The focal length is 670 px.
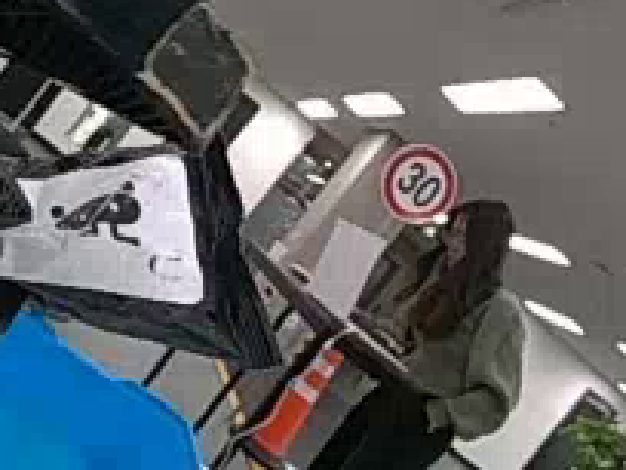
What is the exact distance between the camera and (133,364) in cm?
324.5

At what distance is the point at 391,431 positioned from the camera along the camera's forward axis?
1.795 m

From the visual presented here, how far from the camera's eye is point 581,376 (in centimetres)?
630.4

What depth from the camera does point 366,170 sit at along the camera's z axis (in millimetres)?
5812

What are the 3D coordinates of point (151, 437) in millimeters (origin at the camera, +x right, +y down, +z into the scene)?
(-153, 191, 611)

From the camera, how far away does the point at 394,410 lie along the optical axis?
5.920ft

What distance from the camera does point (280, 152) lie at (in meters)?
6.116

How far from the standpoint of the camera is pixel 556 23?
3.172 m

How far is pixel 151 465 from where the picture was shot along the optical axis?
1.934 feet

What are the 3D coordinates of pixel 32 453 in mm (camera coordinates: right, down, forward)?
(-241, 188, 544)

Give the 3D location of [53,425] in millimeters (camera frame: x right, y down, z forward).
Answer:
(-241, 177, 590)

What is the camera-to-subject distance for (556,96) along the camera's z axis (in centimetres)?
370.5
